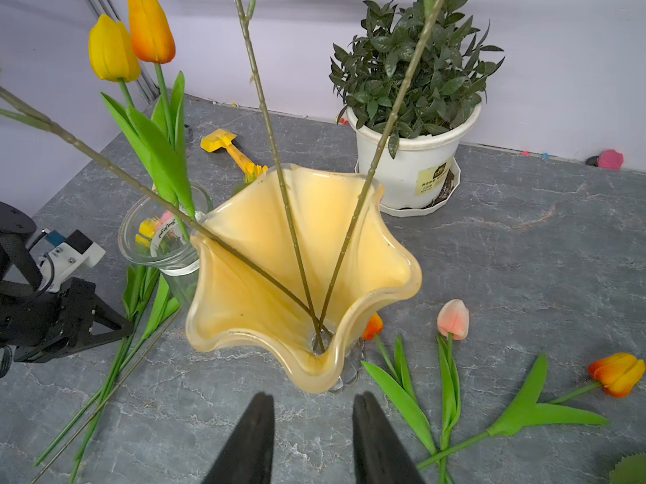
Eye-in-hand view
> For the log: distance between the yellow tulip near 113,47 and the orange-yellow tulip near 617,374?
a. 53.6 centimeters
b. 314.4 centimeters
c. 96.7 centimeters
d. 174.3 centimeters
a
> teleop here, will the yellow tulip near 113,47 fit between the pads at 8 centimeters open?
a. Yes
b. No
a
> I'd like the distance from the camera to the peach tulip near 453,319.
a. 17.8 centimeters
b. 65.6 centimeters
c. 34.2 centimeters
c
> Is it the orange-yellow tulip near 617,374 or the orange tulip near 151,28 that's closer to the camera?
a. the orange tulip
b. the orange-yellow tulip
a
